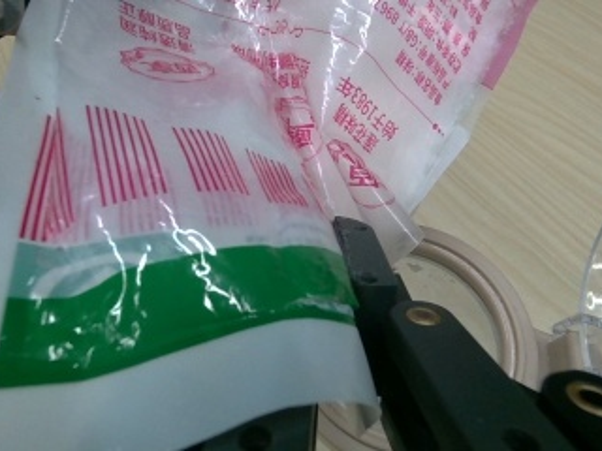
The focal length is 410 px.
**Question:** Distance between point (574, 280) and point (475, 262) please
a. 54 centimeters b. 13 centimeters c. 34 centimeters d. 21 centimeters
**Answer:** b.

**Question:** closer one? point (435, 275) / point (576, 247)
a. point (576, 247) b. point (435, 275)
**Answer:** b.

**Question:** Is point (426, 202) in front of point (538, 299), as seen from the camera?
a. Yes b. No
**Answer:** b.

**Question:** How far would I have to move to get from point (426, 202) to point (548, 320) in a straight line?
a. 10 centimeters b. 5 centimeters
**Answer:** a.

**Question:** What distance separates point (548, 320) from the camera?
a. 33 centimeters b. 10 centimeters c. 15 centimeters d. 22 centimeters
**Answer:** d.

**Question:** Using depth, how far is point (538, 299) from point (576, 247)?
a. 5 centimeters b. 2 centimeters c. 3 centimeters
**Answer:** a.

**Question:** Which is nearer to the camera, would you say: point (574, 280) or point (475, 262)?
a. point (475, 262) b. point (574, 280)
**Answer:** a.

